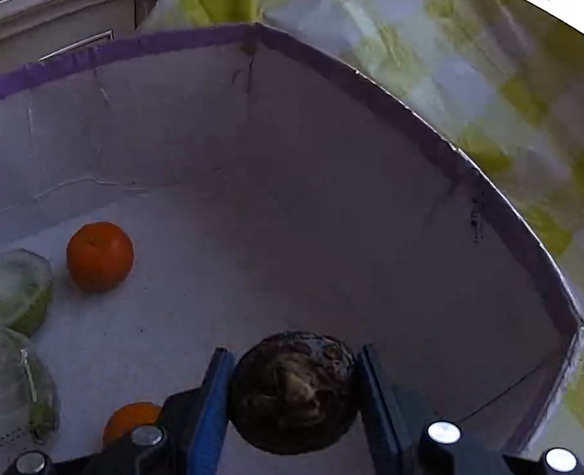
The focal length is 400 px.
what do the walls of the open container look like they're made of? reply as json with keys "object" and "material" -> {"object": "open container walls", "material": "cardboard"}
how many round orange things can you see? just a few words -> two of them
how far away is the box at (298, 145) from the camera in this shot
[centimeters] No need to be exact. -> 25 centimetres from the camera.
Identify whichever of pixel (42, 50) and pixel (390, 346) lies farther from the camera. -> Pixel (42, 50).
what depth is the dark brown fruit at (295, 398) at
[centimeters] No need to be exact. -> That's 10 centimetres.
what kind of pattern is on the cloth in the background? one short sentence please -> it has a checked pattern in yellow-green and pale tones.
